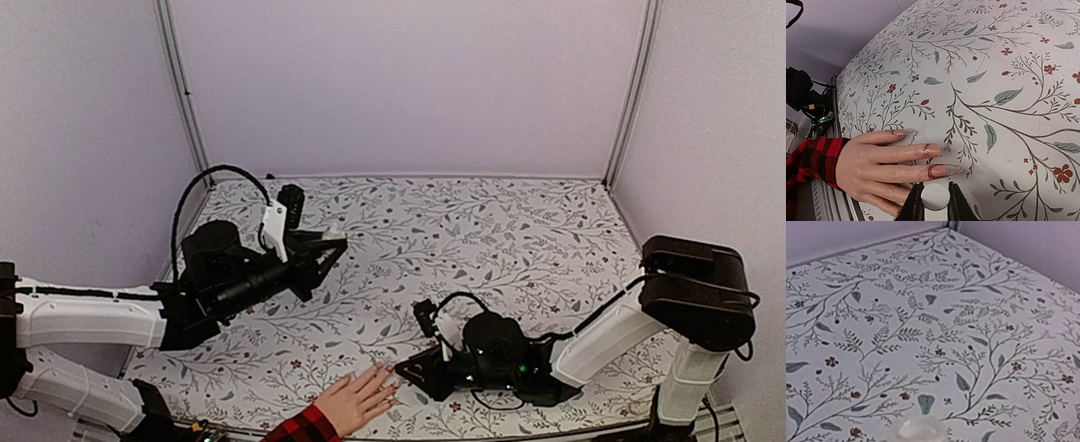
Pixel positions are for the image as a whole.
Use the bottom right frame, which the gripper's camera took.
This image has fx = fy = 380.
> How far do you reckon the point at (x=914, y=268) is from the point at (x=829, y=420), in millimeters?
Approximately 378 millimeters.
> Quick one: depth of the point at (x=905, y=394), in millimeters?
Approximately 439 millimeters.
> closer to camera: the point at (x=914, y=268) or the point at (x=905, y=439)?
The point at (x=905, y=439), by the look of it.
